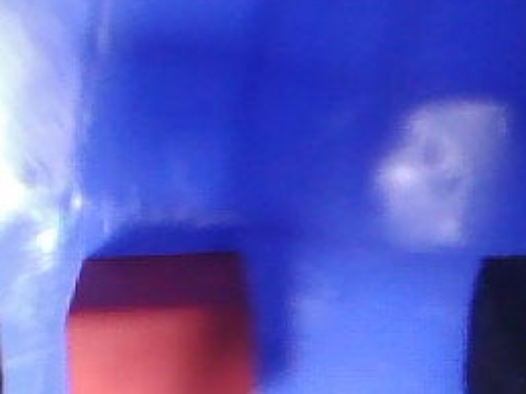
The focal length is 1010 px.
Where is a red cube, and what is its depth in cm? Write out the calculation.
Location: (162, 331)
Opposite edges: (70, 375), (254, 366)
Size in pixels = √((254 - 70)² + (375 - 366)²) = 184 px
Real size ≈ 3.7 cm
Depth = focal length · real size / size in pixels = 1010 · 3.7 / 184 = 20.3 cm
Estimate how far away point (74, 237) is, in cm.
23.9
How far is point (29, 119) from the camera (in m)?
0.235
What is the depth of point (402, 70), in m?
0.240
